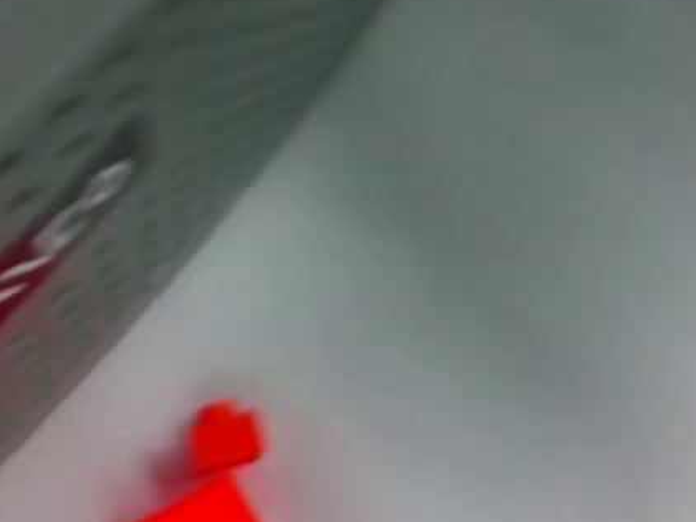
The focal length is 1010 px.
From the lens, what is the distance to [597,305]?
0.26 metres

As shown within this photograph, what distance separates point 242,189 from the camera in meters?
0.24

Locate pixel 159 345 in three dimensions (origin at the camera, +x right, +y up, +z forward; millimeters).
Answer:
(-45, -20, 241)

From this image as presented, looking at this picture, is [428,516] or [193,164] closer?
[193,164]

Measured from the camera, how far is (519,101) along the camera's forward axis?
278mm

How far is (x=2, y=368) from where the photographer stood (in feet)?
0.55

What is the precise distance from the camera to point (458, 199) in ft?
0.87

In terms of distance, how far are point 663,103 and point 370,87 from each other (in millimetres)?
83

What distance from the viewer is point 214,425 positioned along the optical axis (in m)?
0.23

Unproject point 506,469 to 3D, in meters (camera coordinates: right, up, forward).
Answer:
(0.038, -0.050, 0.246)

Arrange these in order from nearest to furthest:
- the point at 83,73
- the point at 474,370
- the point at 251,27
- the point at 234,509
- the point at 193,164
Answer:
the point at 83,73 < the point at 251,27 < the point at 193,164 < the point at 234,509 < the point at 474,370

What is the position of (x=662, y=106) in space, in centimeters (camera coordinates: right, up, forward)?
(8.7, 4.3, 28.6)

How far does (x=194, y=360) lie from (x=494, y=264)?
81mm

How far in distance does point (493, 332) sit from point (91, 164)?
14.3 centimetres

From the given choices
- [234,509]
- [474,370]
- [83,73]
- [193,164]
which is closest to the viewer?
[83,73]

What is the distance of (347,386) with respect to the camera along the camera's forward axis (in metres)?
0.25

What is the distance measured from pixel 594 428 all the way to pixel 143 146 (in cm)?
14.9

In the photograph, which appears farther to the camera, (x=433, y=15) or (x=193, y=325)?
(x=433, y=15)

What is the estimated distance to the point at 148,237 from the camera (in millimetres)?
187

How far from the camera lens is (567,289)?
26.4 cm

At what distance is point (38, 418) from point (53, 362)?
0.03 m

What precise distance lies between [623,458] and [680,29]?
0.414ft

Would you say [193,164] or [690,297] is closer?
[193,164]
